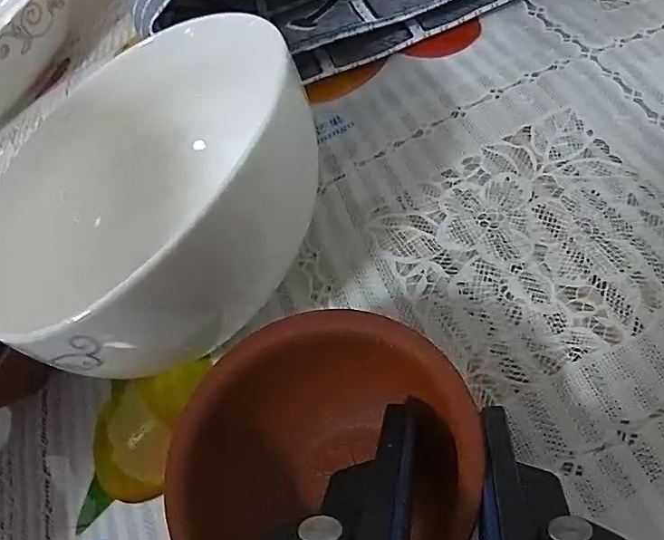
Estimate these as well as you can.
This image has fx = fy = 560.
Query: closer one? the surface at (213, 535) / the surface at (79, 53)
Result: The surface at (213, 535)
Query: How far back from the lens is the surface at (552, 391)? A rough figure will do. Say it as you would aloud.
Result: Twelve centimetres
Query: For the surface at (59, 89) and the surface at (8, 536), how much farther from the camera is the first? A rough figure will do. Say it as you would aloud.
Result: Eighteen centimetres
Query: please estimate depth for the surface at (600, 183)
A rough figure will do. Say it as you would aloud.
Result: Fifteen centimetres
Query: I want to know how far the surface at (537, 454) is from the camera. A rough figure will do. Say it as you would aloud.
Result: Eleven centimetres
